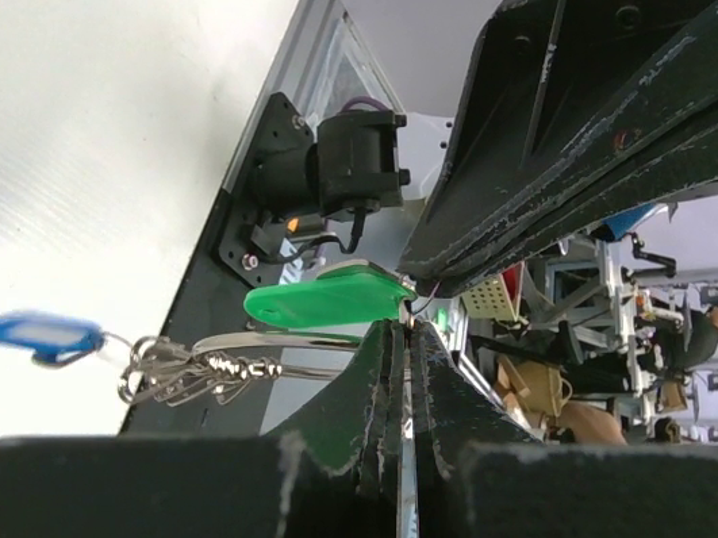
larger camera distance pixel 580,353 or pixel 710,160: pixel 580,353
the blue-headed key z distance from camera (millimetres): 357
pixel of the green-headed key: 327,299
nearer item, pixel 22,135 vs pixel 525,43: pixel 525,43
